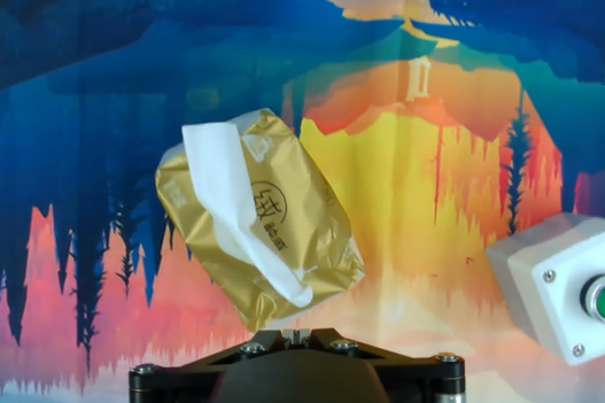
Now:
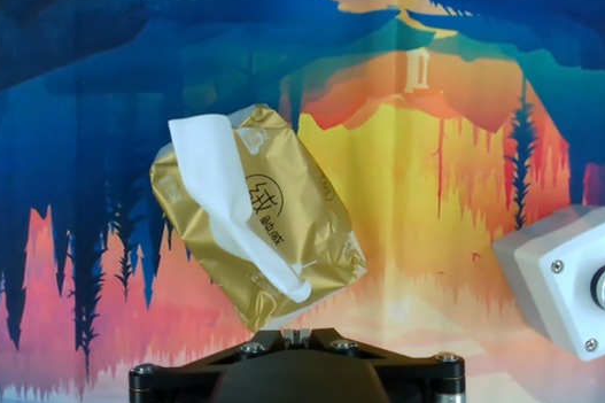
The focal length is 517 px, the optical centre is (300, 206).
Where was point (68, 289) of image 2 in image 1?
[70, 287]
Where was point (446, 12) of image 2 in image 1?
[448, 21]
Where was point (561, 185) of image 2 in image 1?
[554, 193]
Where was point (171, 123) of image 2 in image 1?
[184, 130]
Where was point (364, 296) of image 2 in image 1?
[361, 297]
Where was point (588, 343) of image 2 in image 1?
[575, 349]
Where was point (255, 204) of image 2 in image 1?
[259, 211]
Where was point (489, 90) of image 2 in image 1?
[488, 99]
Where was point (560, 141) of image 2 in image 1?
[554, 151]
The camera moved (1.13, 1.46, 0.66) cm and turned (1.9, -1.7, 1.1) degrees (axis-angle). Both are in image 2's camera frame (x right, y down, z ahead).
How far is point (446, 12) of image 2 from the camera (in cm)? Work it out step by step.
Same point in image 1: (448, 21)
Lens distortion: small
Corrected for the turn = (448, 21) rotated by (-1.9, 1.7, -1.1) degrees = (460, 36)
Parallax in y = 36 - 12 = 24 px
Pixels from centre = 36 - 206 = -170 px
Depth = (focal length * move down - pixels from centre * move ahead) / parallax = (517 * 1.46 - (-170) * 0.66) / 24 = (754.82 - (-112.2)) / 24 = 867.02 / 24 = 36.1 cm
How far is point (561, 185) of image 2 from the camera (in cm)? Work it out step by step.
Same point in image 1: (554, 193)
Lens distortion: small
Corrected for the turn = (554, 193) rotated by (-1.9, 1.7, -1.1) degrees = (573, 205)
Parallax in y = 205 - 185 = 20 px
Pixels from centre = 205 - 206 = -1 px
Depth = (focal length * move down - pixels from centre * move ahead) / parallax = (517 * 1.46 - (-1) * 0.66) / 20 = (754.82 - (-0.66)) / 20 = 755.48 / 20 = 37.8 cm
